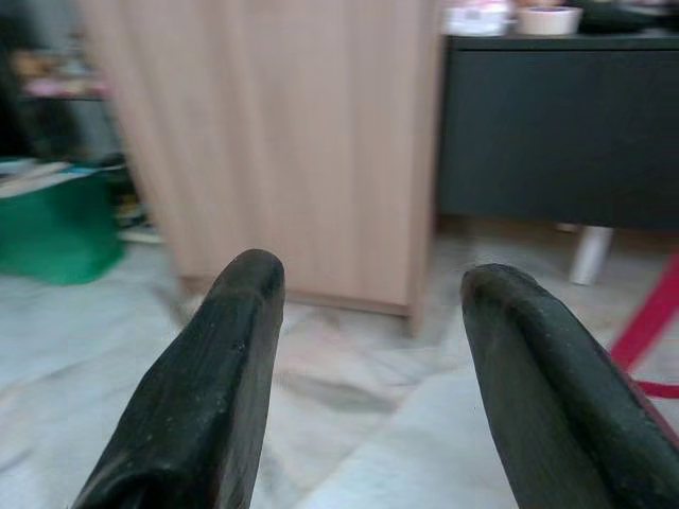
What's the depth to point (348, 310)? Answer: 39.5 inches.
How long would a straight line from point (358, 276) to point (407, 487) be? Answer: 15.1 inches.
Tell me which of point (327, 354) and point (407, 487) is more distant from the lens. Answer: Point (327, 354).
Quick one: depth of point (301, 205)? Answer: 31.8 inches.
